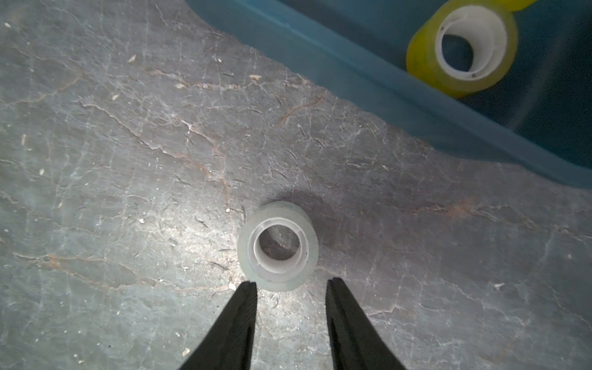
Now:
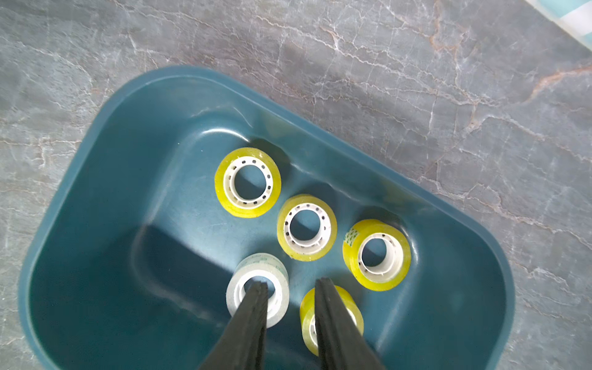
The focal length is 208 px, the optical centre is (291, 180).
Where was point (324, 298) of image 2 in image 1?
on the gripper
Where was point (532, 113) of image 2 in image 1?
out of view
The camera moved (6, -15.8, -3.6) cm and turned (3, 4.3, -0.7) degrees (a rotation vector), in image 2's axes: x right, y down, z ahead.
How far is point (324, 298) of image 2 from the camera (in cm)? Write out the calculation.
Match in image 1: it moves with the camera, so can't triangulate
Depth ≈ 8.1 cm
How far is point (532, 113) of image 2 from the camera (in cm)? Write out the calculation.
Match in image 1: out of view, so can't triangulate
Depth ≈ 18.0 cm
